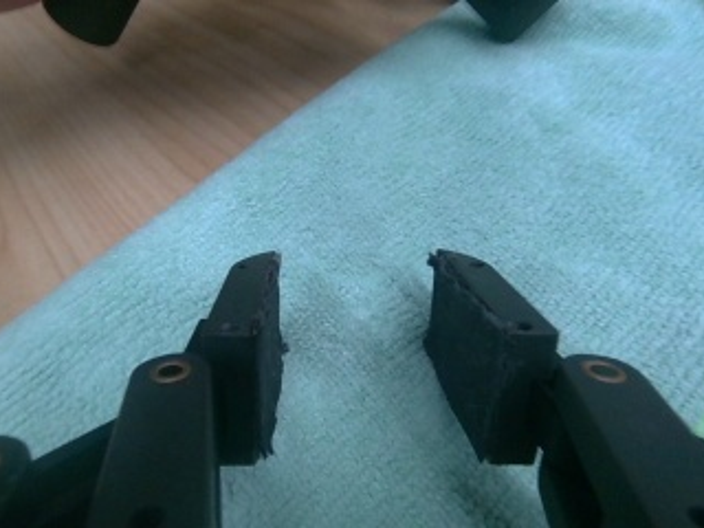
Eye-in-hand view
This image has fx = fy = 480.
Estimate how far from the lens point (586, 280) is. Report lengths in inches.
approx. 4.0 inches
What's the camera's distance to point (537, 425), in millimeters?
approx. 72 millimeters
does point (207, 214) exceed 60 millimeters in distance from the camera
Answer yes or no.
yes
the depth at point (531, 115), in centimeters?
approx. 13.9 centimeters
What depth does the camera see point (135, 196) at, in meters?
approx. 0.140 meters
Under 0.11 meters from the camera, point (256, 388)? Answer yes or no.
yes
